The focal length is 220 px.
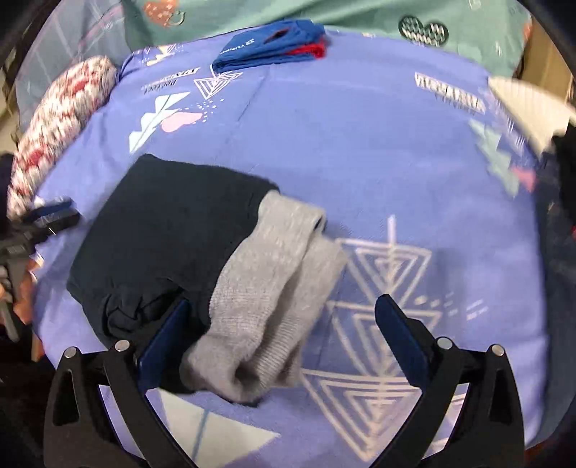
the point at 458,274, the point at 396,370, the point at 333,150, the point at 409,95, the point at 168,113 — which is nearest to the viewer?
the point at 396,370

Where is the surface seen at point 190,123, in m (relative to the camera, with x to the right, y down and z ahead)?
(-0.145, -0.172, 0.288)

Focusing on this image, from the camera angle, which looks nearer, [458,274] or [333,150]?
[458,274]

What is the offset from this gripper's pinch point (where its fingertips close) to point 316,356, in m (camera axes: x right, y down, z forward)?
(0.021, 0.048, 0.009)

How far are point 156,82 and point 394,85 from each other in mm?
512

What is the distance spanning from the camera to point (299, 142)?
9.34 inches

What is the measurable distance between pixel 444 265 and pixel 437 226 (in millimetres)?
39

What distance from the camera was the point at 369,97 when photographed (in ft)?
0.879

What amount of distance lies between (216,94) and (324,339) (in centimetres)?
39.2

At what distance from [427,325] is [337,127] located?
233mm

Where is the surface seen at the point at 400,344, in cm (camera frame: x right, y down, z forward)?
(4.8, 4.5, 7.6)

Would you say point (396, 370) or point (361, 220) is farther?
point (361, 220)

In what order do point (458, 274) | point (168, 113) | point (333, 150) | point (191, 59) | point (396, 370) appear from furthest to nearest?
1. point (191, 59)
2. point (168, 113)
3. point (333, 150)
4. point (458, 274)
5. point (396, 370)

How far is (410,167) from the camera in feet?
0.682

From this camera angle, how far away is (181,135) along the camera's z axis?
0.276m

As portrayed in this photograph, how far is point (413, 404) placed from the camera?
0.107m

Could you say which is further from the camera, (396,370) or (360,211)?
(360,211)

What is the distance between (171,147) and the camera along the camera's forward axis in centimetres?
26.9

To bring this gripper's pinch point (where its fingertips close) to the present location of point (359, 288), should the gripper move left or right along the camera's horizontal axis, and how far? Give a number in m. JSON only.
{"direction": "right", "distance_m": 0.055}

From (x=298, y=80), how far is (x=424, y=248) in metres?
0.308

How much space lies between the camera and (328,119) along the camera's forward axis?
0.827 ft

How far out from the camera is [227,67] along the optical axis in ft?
1.086

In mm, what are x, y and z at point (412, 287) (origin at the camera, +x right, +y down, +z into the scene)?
(101, 41, 153)

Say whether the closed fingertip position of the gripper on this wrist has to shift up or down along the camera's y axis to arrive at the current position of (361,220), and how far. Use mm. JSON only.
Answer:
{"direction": "up", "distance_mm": 49}

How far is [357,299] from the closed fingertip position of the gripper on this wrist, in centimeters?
5.9

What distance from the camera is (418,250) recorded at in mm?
166
